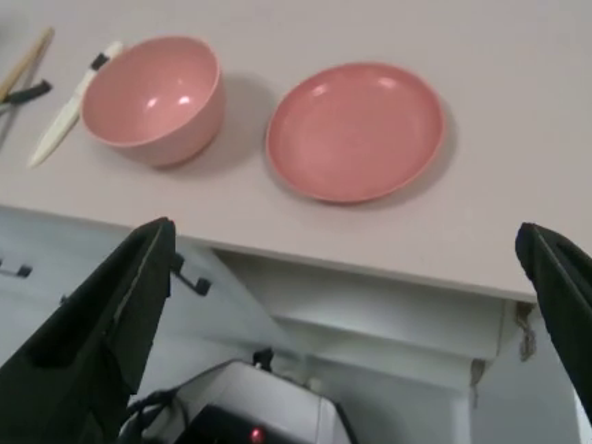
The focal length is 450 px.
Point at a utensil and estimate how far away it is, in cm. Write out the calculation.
Pixel: (355, 124)
Edges: (267, 132), (443, 132)
Size in pixels = 443 - 267 = 176 px
Real size: about 17.1 cm
Distance = focal length * real size / size in pixels = 450 * 17.1 / 176 = 43.7 cm
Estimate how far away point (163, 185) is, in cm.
46.8
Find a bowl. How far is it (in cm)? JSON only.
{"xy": [151, 107], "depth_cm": 50.0}
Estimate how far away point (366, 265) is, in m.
0.383
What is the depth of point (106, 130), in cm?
46.4
